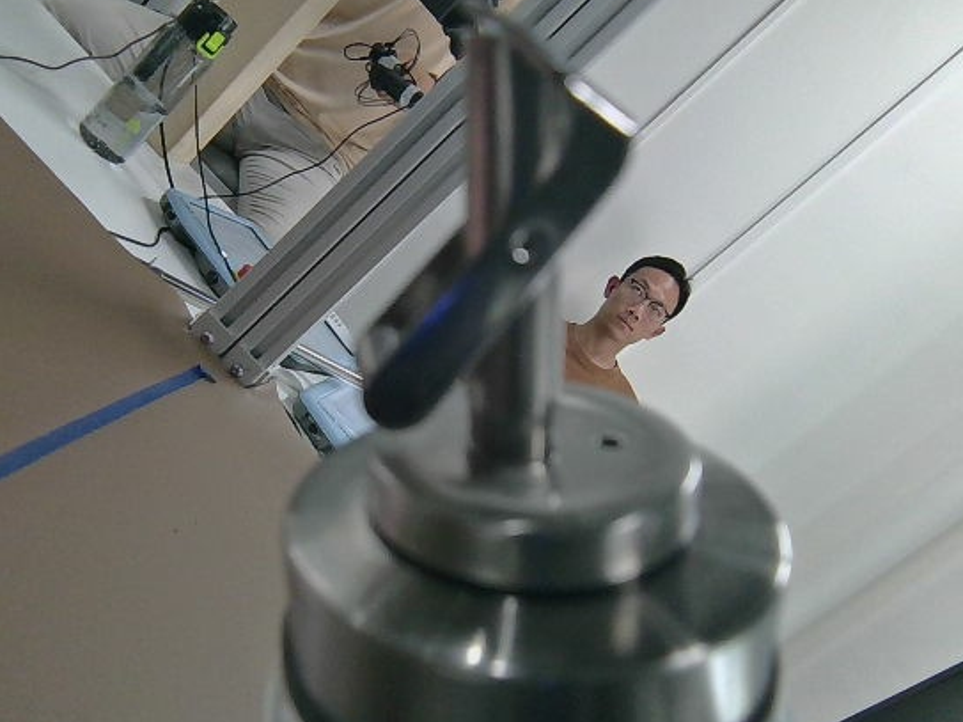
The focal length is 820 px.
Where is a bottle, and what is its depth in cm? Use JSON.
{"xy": [137, 103], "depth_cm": 101.8}
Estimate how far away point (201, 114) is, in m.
1.216
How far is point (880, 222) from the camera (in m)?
2.343
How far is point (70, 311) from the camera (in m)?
0.509
